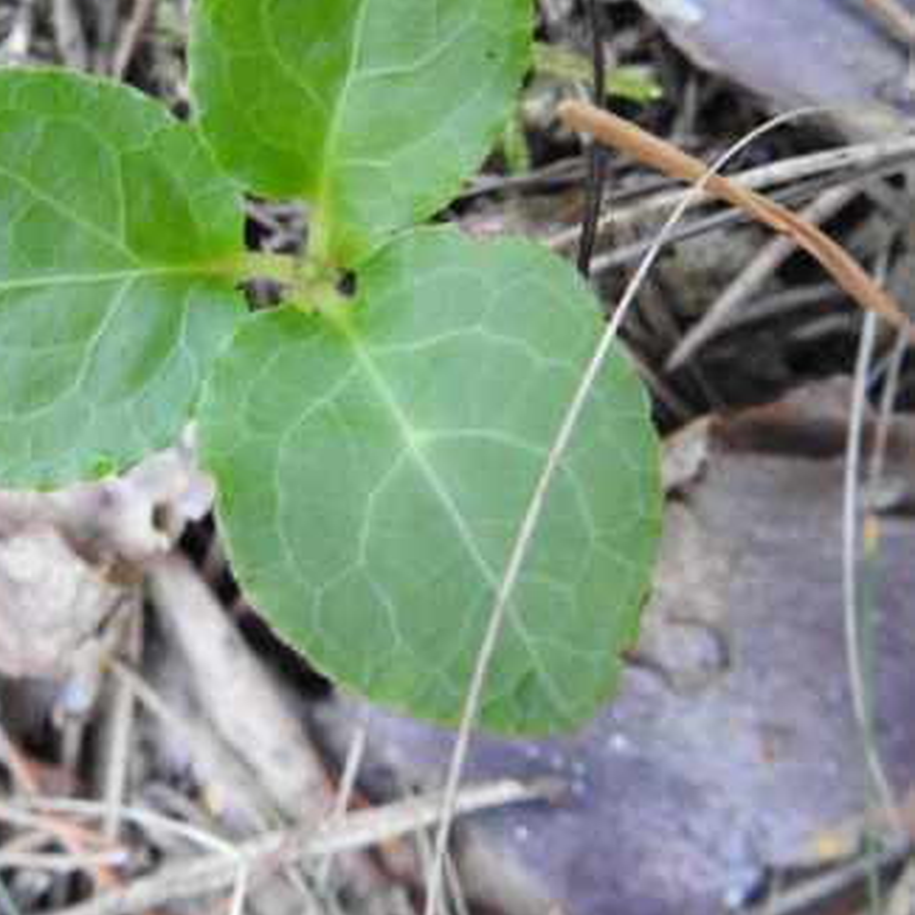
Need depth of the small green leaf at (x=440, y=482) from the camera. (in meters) Close to 0.157 m.
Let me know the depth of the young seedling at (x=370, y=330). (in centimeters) It's about 16.3 cm away.
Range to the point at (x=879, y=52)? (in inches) The depth is 7.2 in.
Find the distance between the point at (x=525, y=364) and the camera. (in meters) 0.157 m or so.
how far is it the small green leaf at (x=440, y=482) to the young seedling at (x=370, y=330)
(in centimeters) Roughly 1.3 cm in a straight line.
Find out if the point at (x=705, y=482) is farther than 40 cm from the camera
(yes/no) No.
